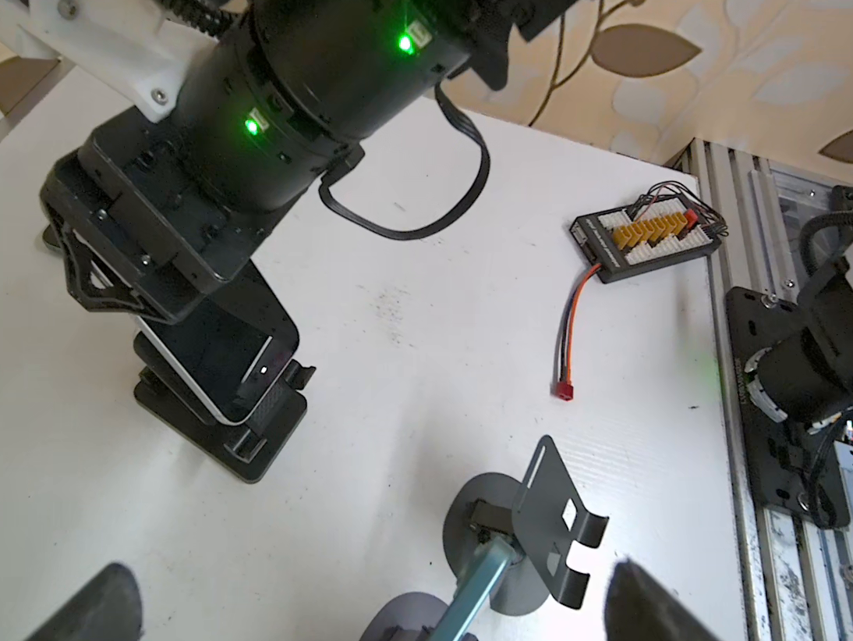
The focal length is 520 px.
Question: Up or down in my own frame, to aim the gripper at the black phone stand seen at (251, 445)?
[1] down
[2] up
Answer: 1

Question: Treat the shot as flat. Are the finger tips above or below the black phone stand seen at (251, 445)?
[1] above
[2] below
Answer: 2

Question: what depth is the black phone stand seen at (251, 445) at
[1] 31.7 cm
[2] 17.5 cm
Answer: 1

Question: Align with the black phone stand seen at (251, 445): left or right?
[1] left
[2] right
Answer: 1

